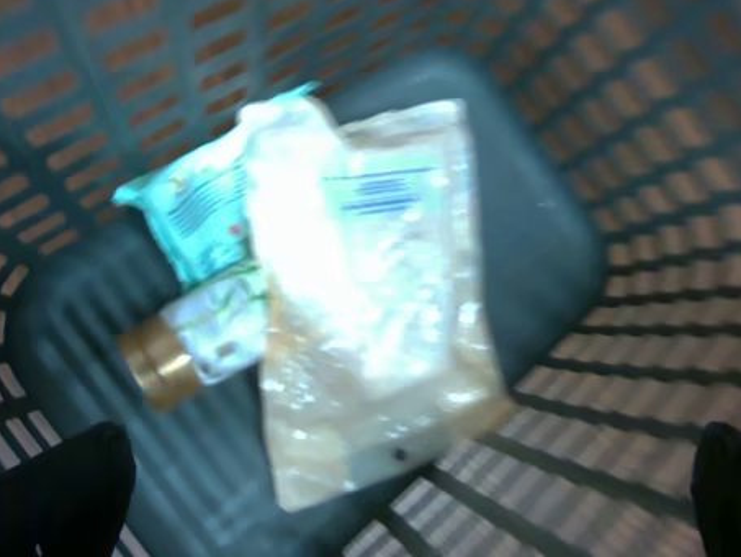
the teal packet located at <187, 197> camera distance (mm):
284
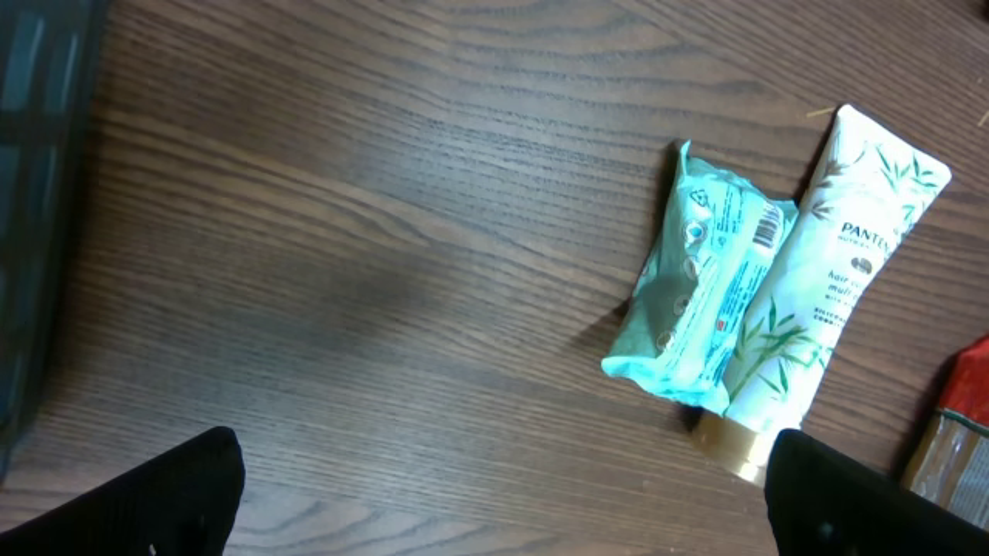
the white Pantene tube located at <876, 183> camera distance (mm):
275
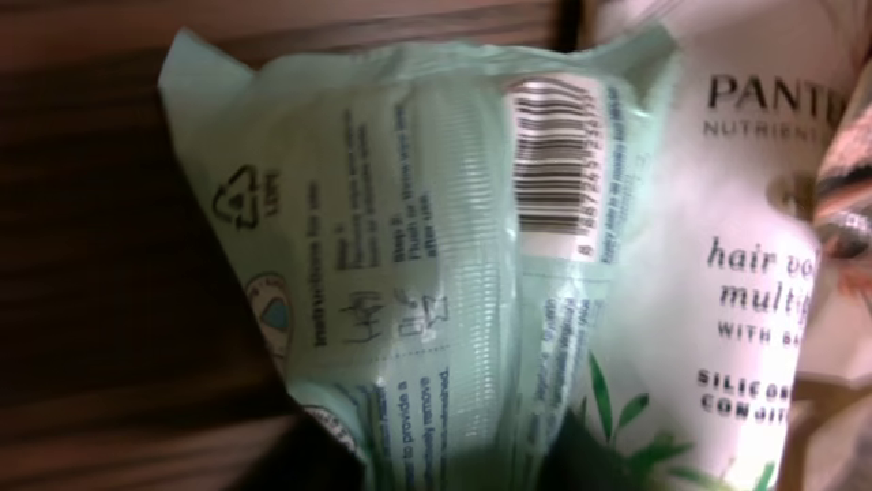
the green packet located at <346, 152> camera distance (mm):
68
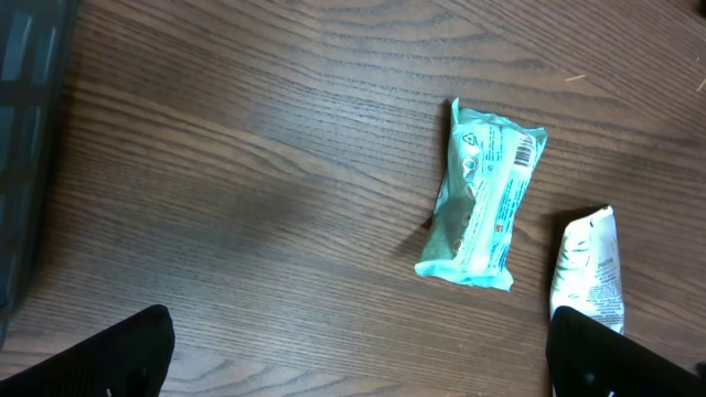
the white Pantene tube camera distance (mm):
290
